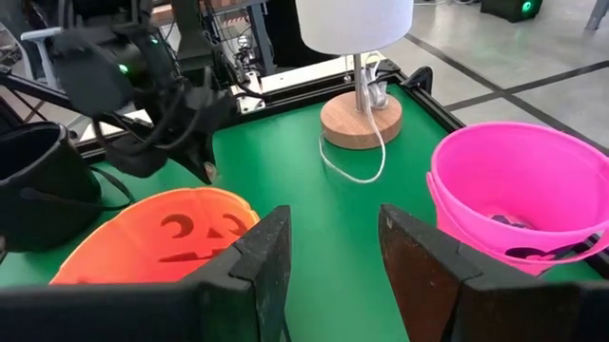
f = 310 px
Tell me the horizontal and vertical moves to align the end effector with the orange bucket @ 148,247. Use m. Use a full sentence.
The sideways and vertical offset from the gripper's axis to the orange bucket @ 148,247 is 0.171 meters to the left and 0.133 meters down.
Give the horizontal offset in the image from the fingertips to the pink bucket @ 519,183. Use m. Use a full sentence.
The side-to-side move that centers the gripper on the pink bucket @ 519,183 is 0.230 meters to the right.
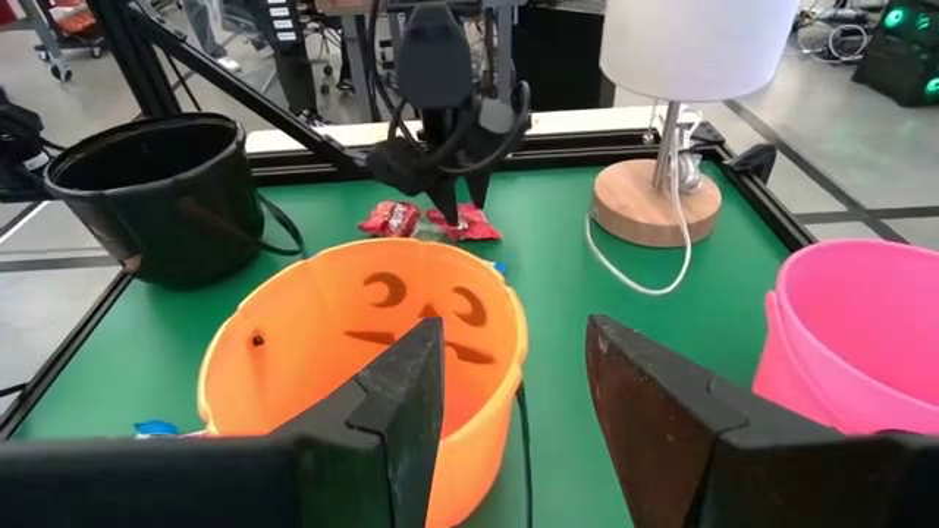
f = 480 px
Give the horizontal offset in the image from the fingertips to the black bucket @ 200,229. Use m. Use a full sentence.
The side-to-side move that centers the gripper on the black bucket @ 200,229 is 0.266 meters to the left.
